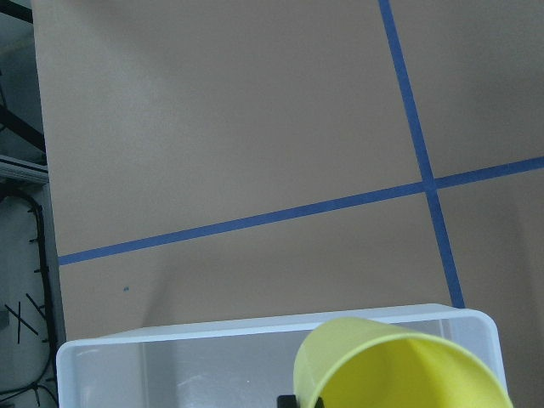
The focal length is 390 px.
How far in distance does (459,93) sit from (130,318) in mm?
394

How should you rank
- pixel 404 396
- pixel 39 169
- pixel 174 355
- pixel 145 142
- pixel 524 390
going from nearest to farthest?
pixel 404 396
pixel 524 390
pixel 174 355
pixel 145 142
pixel 39 169

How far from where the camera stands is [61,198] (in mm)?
446

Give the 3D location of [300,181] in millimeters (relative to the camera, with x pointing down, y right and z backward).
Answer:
(-24, 28, -389)

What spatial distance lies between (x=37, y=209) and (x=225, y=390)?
1.177 metres

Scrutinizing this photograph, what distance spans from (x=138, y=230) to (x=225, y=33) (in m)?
0.231

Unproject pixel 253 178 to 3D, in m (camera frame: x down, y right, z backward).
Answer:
(-0.028, -0.019, -0.400)

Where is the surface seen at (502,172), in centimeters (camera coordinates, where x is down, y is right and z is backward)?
(-2.9, 20.6, -35.1)

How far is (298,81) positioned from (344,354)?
29.4 centimetres

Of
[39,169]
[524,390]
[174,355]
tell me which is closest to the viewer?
[524,390]

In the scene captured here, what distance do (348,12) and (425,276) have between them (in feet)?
0.881

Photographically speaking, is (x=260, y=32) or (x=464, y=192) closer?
(x=464, y=192)

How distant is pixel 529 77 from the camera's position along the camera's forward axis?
0.354 m

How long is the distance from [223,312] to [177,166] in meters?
0.160

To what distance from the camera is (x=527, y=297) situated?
0.337m

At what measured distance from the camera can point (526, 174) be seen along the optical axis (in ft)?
1.138

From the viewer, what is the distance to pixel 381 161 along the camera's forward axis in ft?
1.229

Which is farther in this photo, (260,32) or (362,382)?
(260,32)

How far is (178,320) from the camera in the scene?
403 millimetres

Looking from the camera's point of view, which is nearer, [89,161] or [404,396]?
[404,396]

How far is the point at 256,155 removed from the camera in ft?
1.317

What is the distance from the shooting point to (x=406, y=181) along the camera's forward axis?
1.207 feet

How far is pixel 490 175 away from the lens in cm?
35.3
